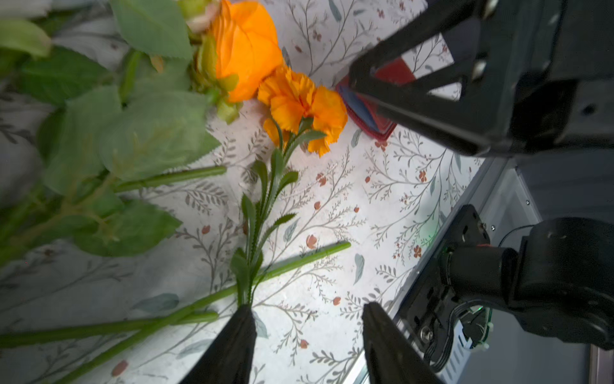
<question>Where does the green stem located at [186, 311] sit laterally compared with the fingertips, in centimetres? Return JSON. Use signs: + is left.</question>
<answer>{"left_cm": 7.7}</answer>
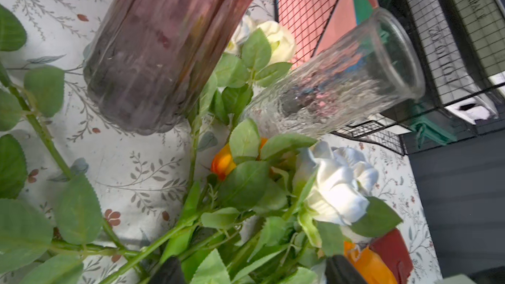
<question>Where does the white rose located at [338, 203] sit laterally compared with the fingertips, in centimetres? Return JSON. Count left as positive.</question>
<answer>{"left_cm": -7.4}</answer>
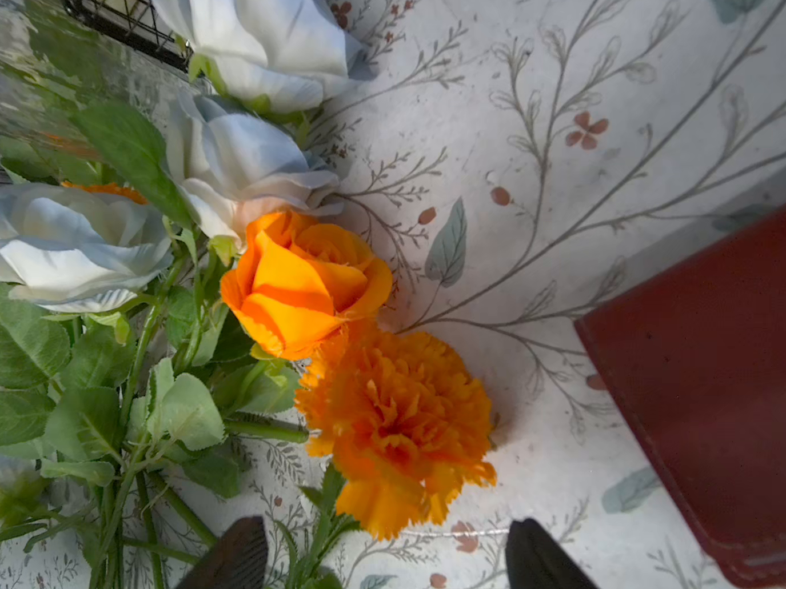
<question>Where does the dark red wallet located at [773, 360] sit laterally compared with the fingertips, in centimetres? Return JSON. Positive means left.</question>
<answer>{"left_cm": -9.2}</answer>
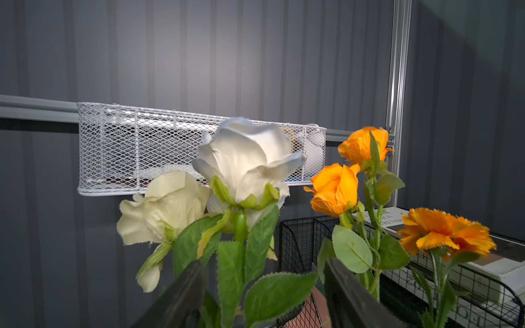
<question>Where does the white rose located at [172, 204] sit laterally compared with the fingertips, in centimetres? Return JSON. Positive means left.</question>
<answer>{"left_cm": 7.4}</answer>
